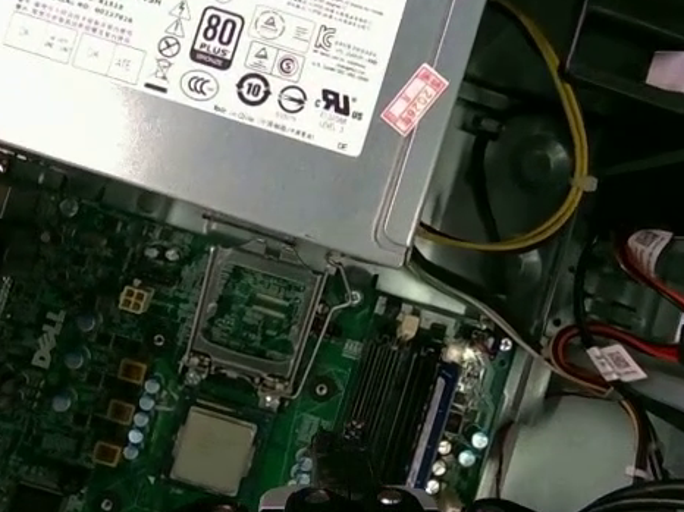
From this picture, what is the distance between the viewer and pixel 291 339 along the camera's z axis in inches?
10.25

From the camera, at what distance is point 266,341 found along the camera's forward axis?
0.850 feet

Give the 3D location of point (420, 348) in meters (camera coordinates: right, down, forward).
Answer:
(0.034, 0.040, 0.258)

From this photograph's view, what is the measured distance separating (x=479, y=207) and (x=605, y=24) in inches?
6.02

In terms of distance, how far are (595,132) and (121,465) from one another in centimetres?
26.7

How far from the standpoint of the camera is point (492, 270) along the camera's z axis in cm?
28.0

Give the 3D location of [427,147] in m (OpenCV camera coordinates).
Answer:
(0.018, -0.023, 0.122)

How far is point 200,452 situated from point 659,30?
8.93 inches

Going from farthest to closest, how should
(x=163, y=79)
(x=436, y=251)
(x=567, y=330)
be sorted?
(x=436, y=251), (x=567, y=330), (x=163, y=79)

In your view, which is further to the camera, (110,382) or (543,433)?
(543,433)

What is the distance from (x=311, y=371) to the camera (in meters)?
0.263

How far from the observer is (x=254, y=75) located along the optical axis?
118mm

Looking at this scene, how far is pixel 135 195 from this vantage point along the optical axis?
0.842 ft

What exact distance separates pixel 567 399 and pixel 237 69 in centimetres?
24.1

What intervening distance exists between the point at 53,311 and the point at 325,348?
0.398ft

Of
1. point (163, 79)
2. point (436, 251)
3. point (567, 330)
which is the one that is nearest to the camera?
point (163, 79)

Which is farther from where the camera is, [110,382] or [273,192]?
[110,382]

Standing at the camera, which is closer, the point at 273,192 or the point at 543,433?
the point at 273,192

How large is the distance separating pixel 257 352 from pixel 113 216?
8.8 centimetres

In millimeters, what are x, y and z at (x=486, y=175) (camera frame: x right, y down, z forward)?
(69, -39, 282)

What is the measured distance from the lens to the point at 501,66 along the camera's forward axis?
255 millimetres

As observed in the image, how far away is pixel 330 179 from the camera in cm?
12.0

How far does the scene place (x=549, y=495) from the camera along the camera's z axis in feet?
0.949
